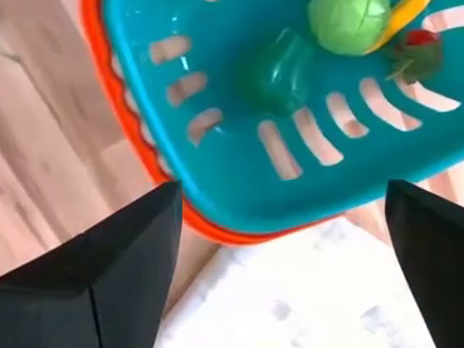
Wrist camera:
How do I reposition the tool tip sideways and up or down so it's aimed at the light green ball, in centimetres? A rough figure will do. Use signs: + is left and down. [-5, -3]
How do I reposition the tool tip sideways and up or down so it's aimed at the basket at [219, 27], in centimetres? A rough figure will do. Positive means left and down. [3, -2]
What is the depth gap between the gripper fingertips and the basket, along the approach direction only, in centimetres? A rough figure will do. 19
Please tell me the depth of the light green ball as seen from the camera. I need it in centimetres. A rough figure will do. 24
